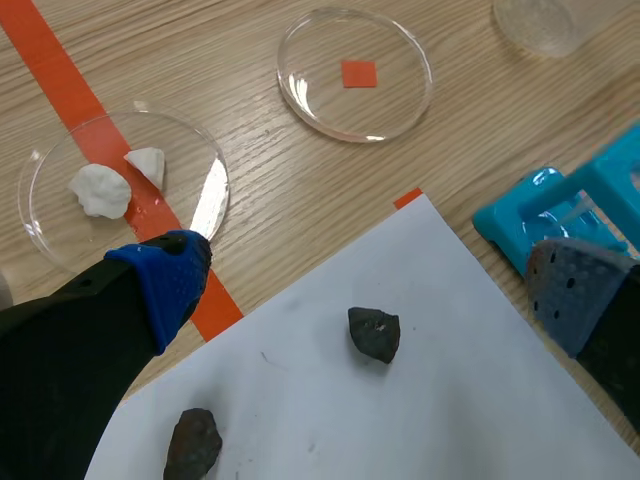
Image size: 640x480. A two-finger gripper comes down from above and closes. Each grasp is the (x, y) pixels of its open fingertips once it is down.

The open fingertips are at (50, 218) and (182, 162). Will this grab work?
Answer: No

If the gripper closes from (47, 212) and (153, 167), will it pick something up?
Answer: No

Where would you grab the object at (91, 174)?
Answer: [[102, 154], [109, 244]]

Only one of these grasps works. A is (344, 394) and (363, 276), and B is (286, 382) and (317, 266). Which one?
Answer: A

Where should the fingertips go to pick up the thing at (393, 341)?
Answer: [[351, 284], [386, 390]]

